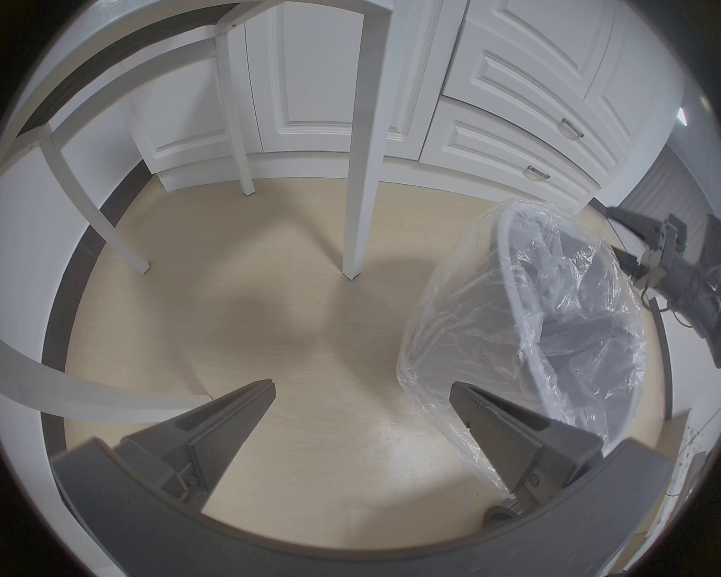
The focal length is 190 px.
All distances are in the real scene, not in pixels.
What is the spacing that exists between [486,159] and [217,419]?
0.677m

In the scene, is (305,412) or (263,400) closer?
(263,400)

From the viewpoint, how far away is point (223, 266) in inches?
13.42

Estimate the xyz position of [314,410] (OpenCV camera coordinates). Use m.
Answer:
(-0.066, 0.176, 0.251)

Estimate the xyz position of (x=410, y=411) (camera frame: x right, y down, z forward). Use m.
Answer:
(0.077, 0.187, 0.263)

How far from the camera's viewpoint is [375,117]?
12.4cm

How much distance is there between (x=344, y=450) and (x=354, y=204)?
32.8cm

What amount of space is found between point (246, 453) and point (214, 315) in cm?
23.3

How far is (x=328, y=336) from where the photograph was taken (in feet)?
1.002

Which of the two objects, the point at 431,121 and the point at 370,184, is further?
the point at 431,121

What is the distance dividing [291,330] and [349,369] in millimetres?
111

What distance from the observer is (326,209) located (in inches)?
17.24

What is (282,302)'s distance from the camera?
0.322 meters

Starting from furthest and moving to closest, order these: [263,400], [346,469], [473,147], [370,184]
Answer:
[473,147], [346,469], [370,184], [263,400]

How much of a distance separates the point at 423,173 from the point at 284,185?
389 millimetres

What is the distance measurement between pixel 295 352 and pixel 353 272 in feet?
0.534

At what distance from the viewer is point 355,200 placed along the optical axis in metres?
0.208

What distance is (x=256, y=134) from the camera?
1.152 feet

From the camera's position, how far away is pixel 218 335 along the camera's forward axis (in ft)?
0.920

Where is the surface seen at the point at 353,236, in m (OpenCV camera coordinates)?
(-0.010, -0.071, 0.258)

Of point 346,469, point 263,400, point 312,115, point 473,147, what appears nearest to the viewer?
point 263,400

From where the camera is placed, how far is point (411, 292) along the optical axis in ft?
1.182

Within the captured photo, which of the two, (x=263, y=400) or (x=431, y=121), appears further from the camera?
(x=431, y=121)
